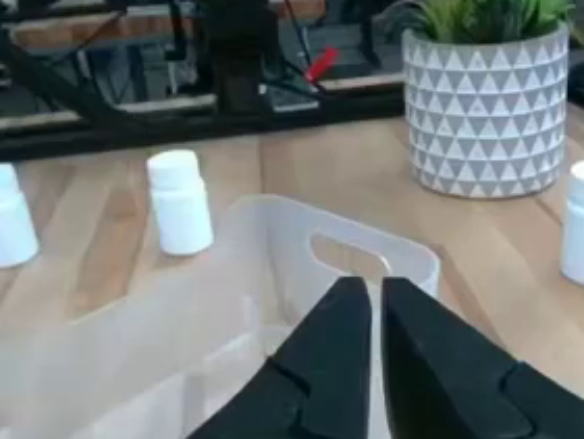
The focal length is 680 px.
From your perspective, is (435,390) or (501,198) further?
(501,198)

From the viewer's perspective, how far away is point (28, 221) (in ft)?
1.72

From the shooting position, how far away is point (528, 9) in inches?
19.81

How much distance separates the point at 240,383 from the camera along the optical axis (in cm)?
36.7

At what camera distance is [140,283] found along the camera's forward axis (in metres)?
0.48

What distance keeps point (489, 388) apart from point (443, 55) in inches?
18.42

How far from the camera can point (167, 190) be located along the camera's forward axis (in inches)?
19.29

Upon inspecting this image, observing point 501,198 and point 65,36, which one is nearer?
point 501,198

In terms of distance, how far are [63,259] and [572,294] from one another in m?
0.36

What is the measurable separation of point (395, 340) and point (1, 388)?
0.959 ft

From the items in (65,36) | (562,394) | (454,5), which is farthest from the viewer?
(65,36)

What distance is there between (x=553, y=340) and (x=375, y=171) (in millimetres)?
280

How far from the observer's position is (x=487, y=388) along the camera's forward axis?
7.0cm

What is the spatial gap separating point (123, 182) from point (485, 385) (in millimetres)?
621

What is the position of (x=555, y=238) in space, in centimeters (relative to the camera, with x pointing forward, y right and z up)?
(47.6, 18.8, -1.3)

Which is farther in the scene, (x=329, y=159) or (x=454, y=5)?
(x=329, y=159)

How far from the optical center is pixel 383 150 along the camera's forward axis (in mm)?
667

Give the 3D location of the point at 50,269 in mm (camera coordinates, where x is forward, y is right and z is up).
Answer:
(514, -178, -37)

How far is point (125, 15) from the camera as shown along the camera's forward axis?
68.17 inches

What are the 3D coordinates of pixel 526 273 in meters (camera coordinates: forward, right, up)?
(0.437, 0.153, -0.035)

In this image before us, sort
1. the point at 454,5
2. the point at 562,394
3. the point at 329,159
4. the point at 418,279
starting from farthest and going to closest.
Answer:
1. the point at 329,159
2. the point at 454,5
3. the point at 418,279
4. the point at 562,394

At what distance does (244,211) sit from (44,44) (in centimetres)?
151.3

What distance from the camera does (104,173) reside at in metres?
0.69
